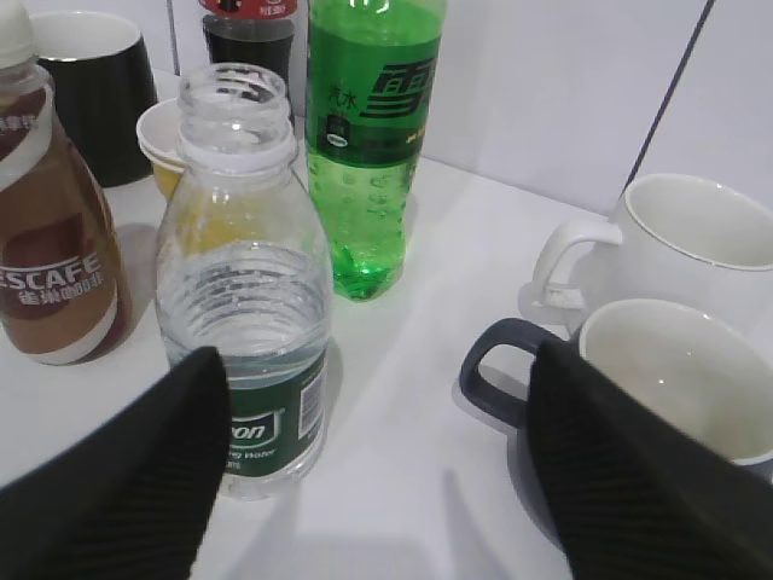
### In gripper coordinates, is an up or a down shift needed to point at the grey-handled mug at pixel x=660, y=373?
Down

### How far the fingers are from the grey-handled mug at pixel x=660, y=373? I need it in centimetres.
Approximately 16.7 centimeters

